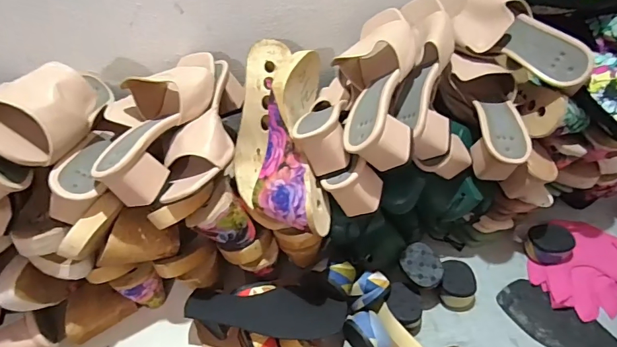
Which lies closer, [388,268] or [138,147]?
[138,147]

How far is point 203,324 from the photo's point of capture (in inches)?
22.65

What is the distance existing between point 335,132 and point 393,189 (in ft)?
0.489

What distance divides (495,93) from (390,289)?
0.312 metres

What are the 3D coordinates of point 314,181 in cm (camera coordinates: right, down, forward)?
(0.7, 0.9, 49.6)

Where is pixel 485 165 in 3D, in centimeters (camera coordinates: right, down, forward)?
(22.7, -1.1, 54.4)

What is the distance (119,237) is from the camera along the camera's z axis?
1.613 feet

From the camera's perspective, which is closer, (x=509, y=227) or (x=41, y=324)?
(x=41, y=324)

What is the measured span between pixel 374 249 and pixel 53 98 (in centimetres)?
45.0

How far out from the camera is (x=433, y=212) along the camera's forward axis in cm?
60.8

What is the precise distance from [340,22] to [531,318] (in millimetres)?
499

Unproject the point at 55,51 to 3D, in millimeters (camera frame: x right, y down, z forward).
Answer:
(-341, -165, 573)

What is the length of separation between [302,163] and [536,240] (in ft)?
1.252

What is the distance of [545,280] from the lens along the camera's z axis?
61.0 centimetres

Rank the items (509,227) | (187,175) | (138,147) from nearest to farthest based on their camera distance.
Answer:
(138,147)
(187,175)
(509,227)

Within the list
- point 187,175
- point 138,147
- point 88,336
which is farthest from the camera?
point 88,336

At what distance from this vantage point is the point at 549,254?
0.626 metres

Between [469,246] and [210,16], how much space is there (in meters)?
0.513

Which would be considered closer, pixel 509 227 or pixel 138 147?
pixel 138 147

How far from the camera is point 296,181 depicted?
19.21 inches

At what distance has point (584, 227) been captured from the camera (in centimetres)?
67.2

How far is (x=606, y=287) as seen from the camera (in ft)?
1.958

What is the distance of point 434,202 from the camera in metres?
0.601
